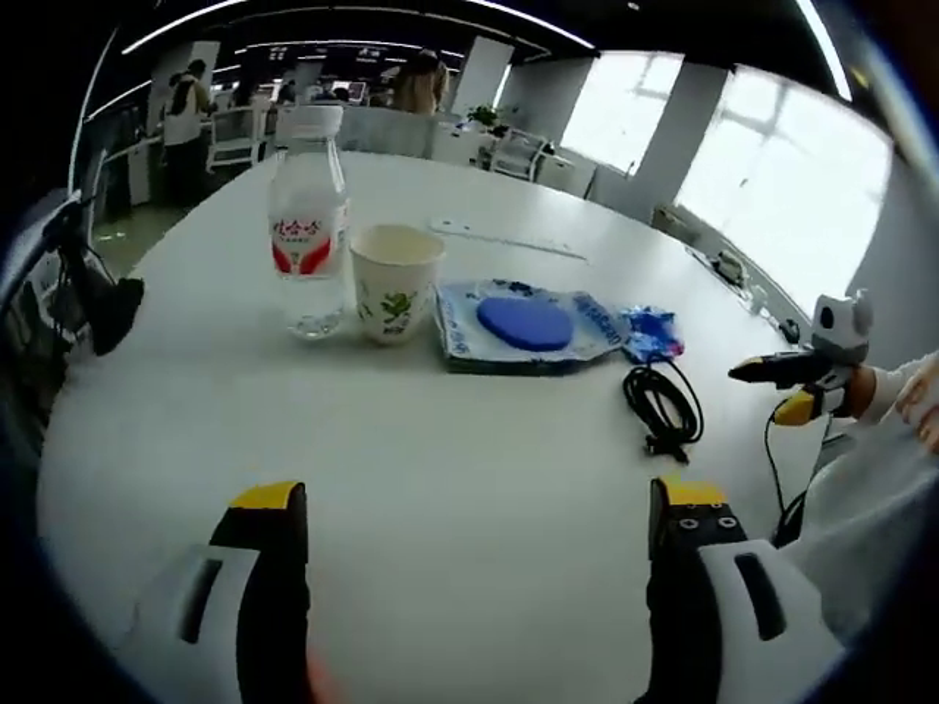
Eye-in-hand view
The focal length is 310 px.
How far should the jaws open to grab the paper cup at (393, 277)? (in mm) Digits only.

60

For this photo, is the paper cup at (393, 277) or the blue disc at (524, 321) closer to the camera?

paper cup

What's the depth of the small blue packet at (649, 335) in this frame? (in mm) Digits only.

378

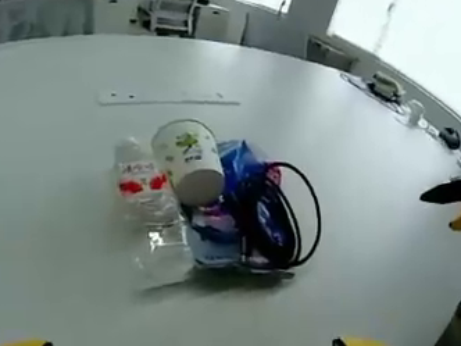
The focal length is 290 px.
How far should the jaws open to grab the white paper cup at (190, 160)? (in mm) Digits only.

58

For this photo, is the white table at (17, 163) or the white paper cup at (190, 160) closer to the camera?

white paper cup

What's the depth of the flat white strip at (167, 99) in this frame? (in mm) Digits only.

531

